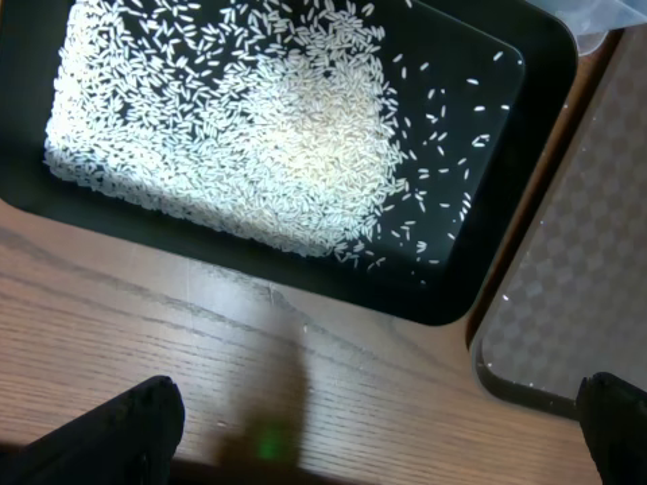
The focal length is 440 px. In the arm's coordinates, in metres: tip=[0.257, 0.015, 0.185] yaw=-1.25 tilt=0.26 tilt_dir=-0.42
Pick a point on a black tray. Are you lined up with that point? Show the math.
Black tray: pixel (453, 31)
Spot straight below the gripper: (323, 217)
Error right in the picture ≈ 0.079 m
Error up in the picture ≈ 0.112 m
Picture right, in the arm's axes = (cos(yaw), sin(yaw)) = (cos(-1.25), sin(-1.25)) = (0.315, -0.949)
Picture up, in the arm's axes = (-sin(yaw), cos(yaw)) = (0.949, 0.315)
Move = error right × picture right + error up × picture up = 0.079 × (0.315, -0.949) + 0.112 × (0.949, 0.315) = (0.131, -0.040) m
Target = tip + move = (0.257, 0.015) + (0.131, -0.040) = (0.388, -0.025) m
Length of the move = √(0.131² + (-0.040)²) = 0.137 m
Lined up (within 0.02 m)? 0.137 ≥ 0.02, so no
